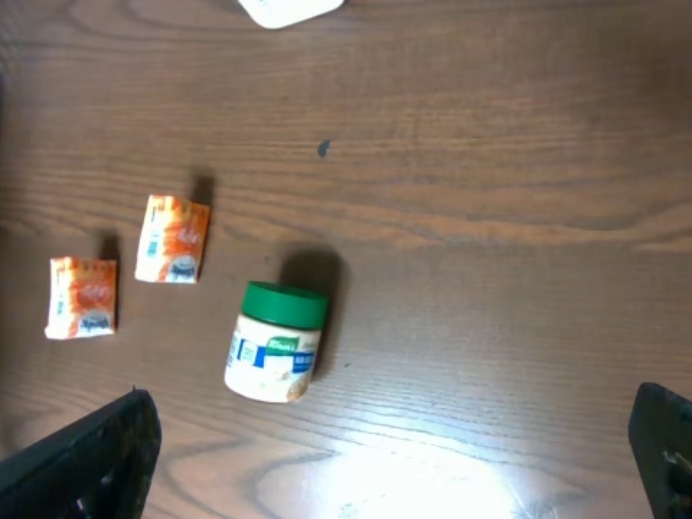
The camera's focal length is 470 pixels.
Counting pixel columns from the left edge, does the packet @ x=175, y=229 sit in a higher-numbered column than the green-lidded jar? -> No.
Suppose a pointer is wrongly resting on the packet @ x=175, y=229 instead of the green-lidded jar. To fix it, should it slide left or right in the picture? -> Right.
